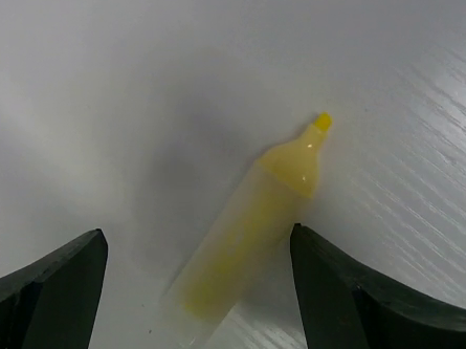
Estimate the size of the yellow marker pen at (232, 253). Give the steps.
Actual span ≈ 10.4 cm
Opposite edges: (177, 333), (329, 115)
Span in pixels = sqrt((329 - 177)^2 + (333 - 115)^2) = 266 px
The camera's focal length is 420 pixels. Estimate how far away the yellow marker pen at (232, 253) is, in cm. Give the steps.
Distance = focal length * actual span / span in pixels = 420 * 10.4 / 266 = 16.4 cm
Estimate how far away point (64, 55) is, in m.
0.175
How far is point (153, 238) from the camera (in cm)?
16.9
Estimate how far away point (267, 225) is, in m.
0.150
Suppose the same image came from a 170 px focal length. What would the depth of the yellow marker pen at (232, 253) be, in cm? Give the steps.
Distance = focal length * actual span / span in pixels = 170 * 10.4 / 266 = 6.6 cm
